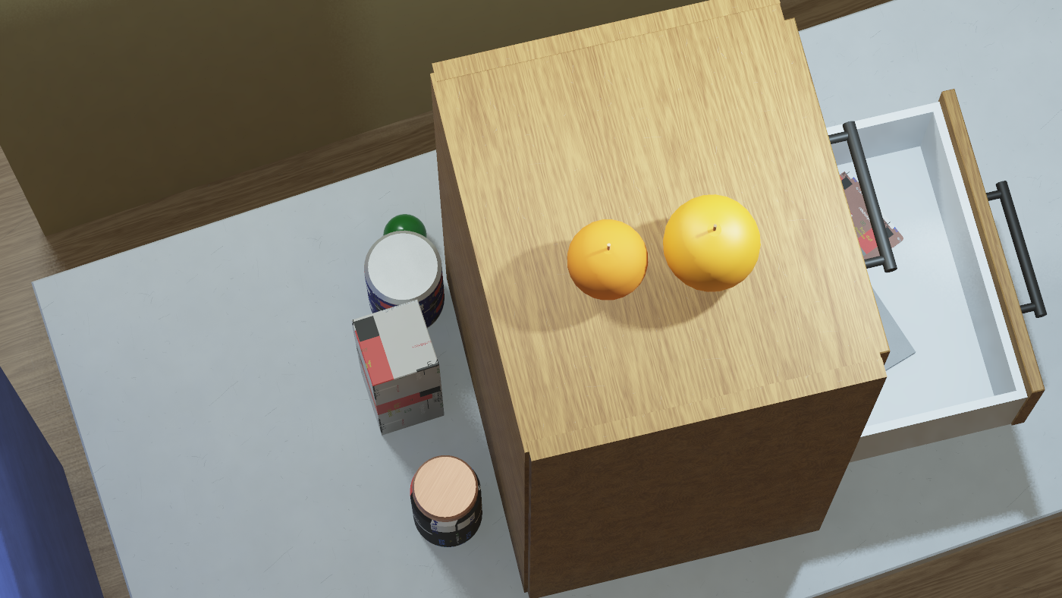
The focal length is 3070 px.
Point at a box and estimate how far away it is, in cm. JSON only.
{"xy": [399, 366], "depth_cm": 280.4}
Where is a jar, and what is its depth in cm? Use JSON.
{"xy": [446, 501], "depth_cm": 283.9}
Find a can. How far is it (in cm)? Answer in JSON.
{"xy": [405, 274], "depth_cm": 291.1}
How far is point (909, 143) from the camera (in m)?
2.882
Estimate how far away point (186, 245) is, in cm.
303.3
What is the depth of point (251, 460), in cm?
297.2
